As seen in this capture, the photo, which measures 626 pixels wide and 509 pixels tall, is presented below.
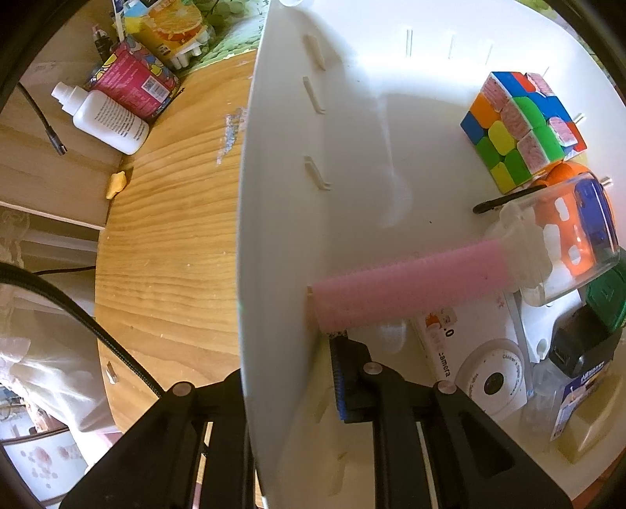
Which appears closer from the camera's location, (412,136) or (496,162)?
(496,162)

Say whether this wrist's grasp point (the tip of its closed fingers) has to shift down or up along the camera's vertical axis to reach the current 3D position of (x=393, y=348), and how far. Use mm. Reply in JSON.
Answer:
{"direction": "down", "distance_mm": 83}

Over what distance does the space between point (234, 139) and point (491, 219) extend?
48.5 centimetres

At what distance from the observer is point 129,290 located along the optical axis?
44.4 centimetres

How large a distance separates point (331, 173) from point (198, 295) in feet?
1.023

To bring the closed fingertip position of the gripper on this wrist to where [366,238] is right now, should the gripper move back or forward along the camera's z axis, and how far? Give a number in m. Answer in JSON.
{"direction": "forward", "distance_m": 0.206}

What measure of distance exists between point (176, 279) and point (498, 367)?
549 millimetres

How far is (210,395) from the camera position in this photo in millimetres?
65

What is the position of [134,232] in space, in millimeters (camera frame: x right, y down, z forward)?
(-422, -69, 457)

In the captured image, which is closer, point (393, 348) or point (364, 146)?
point (393, 348)

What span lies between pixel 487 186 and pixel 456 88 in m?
0.224

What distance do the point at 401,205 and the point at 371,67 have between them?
316 mm

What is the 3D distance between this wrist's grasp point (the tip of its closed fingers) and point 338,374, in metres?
0.049

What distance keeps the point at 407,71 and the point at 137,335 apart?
0.816 metres

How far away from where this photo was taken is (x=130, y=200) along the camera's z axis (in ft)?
1.567

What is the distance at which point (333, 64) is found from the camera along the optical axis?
0.383 m

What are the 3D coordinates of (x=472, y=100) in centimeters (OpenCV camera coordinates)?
(31.4, -31.6, 31.1)

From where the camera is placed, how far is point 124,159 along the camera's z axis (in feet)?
1.684

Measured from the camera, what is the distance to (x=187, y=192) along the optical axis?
16.95 inches

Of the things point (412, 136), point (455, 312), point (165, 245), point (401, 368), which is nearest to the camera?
point (455, 312)

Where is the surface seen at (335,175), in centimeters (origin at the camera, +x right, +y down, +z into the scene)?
(3.7, -13.4, 35.7)

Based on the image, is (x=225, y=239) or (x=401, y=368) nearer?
(x=401, y=368)

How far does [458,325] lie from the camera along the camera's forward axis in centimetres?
25.0

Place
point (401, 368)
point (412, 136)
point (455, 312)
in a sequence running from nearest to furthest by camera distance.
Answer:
point (455, 312) → point (401, 368) → point (412, 136)

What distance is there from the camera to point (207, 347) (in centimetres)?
38.6

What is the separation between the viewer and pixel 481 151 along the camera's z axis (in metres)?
0.292

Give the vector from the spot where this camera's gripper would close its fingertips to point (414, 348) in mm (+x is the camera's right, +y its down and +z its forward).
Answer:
(139, 83, 160)
